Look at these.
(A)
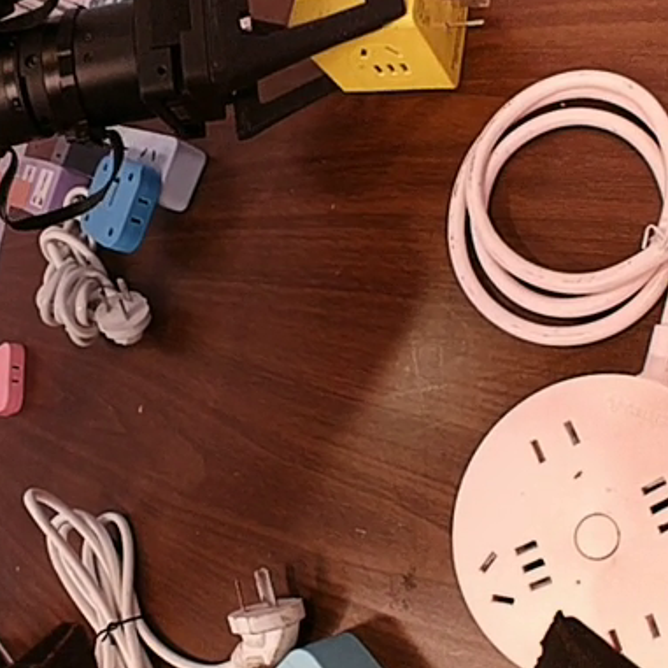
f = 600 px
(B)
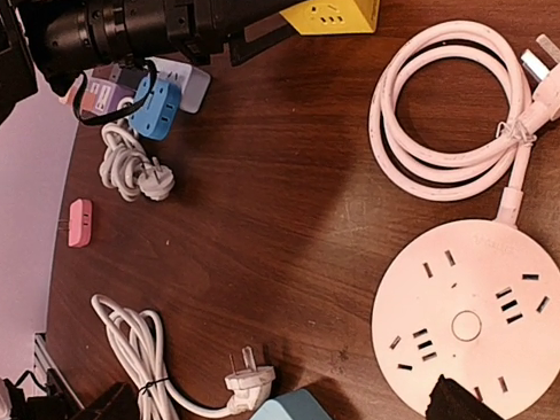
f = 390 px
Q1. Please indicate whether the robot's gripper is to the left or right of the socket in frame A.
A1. left

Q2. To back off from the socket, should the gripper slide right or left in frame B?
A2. left

